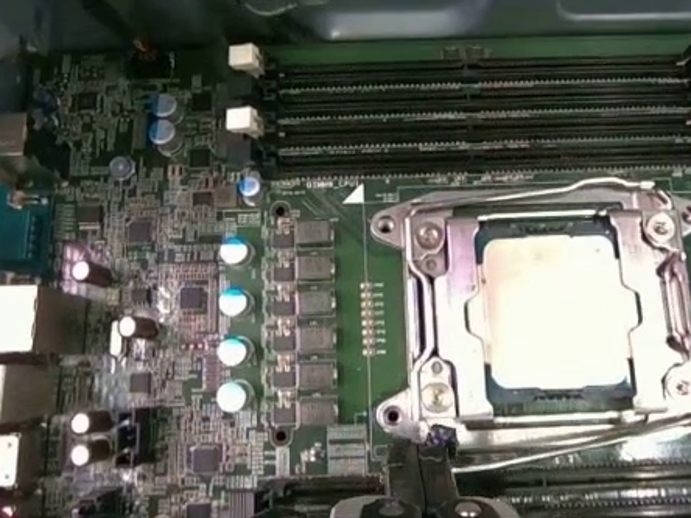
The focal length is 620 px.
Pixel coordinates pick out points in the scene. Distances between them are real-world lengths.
Distance from the spot at pixel <268, 100> to the spot at pixel <473, 388>?

4.1 in

please estimate depth for the spot at pixel <268, 100>

7.3 in

In three-dimensional space, how far apart are the spot at pixel <360, 294> and the spot at pixel <534, 33>?

4.1 in

I'd like to know the distance between the spot at pixel <522, 319> and the spot at pixel <599, 204>.

1.7 in

Distance from camera to the spot at pixel <599, 204>: does it exceed 4 in?

Yes

Distance of the spot at pixel <522, 319> from camera < 4 in?

No

what is distance of the spot at pixel <22, 100> to the camera

7.9 in

